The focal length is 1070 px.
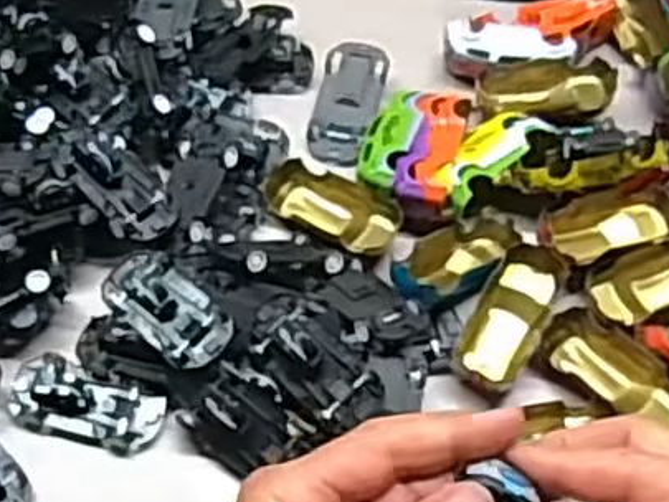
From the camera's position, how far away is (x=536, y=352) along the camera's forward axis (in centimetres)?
45.3

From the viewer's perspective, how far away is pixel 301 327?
435 millimetres

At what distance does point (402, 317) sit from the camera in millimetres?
449

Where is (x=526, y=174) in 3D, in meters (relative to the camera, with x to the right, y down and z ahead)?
(0.085, -0.034, 0.492)

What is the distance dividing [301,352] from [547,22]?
8.83 inches

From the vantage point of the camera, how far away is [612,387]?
46.2 centimetres

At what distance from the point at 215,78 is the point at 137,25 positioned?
0.04 meters

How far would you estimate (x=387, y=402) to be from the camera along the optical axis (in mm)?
430

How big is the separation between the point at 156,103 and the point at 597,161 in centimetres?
20.0

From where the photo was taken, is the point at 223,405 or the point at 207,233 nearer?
the point at 223,405

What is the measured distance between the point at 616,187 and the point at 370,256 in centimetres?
11.4

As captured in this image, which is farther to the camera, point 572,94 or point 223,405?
point 572,94

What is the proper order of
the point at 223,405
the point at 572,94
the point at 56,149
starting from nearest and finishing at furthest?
the point at 223,405 → the point at 56,149 → the point at 572,94

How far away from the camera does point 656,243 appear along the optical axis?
1.588ft

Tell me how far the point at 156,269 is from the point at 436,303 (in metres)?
0.12

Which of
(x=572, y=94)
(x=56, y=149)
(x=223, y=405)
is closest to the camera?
(x=223, y=405)

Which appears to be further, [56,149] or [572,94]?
[572,94]

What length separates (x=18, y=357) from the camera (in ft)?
1.46

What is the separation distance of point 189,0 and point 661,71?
0.777 ft

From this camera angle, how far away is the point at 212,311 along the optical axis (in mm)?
437

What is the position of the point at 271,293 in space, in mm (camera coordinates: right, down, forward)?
(-26, 18, 444)

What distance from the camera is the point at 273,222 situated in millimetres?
497

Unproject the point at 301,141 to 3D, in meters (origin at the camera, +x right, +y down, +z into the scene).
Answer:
(-0.016, -0.053, 0.515)
